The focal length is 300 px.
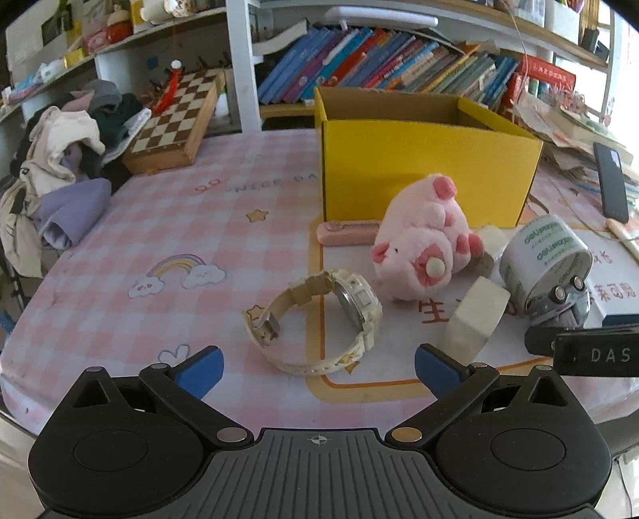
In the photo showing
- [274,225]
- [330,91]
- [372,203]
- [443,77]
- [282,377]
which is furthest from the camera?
[443,77]

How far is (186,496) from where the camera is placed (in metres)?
0.039

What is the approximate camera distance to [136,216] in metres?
0.352

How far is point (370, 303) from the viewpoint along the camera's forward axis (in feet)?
0.602

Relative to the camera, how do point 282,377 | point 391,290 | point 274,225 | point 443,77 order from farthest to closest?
point 443,77 → point 274,225 → point 391,290 → point 282,377

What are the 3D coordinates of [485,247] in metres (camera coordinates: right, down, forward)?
(0.149, -0.025, 0.241)

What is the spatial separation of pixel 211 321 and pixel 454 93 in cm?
70.1

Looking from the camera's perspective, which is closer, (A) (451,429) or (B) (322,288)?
(A) (451,429)

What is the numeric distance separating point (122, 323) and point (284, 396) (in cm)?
16.4

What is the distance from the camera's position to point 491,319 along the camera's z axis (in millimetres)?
170

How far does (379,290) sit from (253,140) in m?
0.434

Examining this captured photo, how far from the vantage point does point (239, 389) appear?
7.29 inches

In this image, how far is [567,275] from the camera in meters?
0.174

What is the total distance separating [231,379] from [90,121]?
53.7 centimetres

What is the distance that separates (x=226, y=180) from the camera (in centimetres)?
40.5

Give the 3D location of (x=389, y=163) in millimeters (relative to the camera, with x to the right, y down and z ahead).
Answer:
(61, -100, 247)

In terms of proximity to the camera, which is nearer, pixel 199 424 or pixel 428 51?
pixel 199 424

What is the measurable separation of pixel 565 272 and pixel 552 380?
0.509 ft

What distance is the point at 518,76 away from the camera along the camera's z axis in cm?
49.7

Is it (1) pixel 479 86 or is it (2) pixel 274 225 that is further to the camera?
(1) pixel 479 86

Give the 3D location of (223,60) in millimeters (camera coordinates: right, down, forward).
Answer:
(-277, -612, 656)

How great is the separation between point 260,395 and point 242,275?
0.116 meters

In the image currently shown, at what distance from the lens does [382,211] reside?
11.17 inches
